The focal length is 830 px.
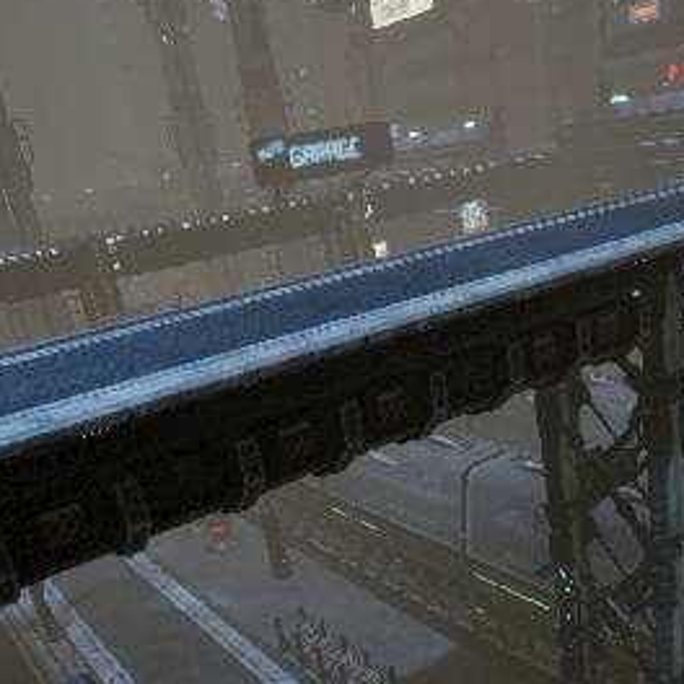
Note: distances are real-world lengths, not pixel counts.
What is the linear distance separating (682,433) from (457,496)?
12.9m

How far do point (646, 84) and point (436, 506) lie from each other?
40344mm

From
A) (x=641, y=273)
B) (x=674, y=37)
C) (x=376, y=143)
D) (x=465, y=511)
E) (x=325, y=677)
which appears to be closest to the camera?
(x=641, y=273)

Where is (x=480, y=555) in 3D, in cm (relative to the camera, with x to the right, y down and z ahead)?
(428, 659, 2433)

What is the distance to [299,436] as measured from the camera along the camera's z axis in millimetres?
9482

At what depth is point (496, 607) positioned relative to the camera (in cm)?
2256

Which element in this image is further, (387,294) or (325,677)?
(325,677)

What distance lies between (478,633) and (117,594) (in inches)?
583

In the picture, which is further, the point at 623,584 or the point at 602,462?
the point at 623,584

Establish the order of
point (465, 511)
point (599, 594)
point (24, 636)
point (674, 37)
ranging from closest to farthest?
point (599, 594) → point (465, 511) → point (24, 636) → point (674, 37)

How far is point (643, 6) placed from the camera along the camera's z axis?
176 feet

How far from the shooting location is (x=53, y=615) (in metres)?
27.8

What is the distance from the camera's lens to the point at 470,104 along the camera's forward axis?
74.2m

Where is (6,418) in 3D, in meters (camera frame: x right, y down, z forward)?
(-3.00, 0.76, 7.76)

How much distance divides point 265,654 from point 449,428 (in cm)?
1514

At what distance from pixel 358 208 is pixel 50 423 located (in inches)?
1543

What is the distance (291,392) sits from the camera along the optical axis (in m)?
9.12

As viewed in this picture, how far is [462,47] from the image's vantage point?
72.7 metres

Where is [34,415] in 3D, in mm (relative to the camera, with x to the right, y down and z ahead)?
(-2720, 725, 7666)

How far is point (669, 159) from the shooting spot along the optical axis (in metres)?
43.5

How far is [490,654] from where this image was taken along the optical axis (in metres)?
21.9

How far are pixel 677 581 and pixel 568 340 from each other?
597 cm

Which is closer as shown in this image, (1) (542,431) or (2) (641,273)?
(2) (641,273)
